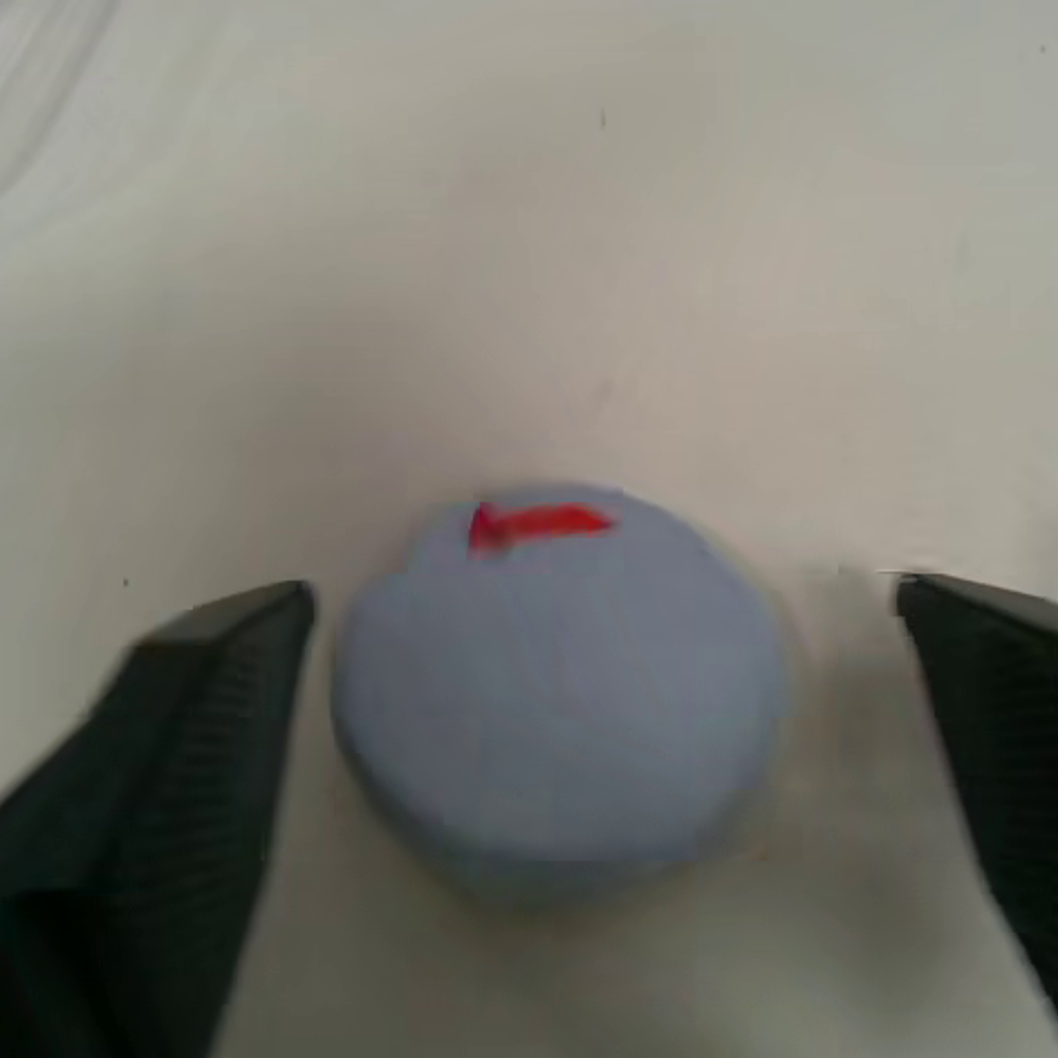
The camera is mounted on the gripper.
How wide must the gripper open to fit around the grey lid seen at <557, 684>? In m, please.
0.046 meters, roughly.
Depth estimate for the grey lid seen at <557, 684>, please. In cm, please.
9.0 centimeters.
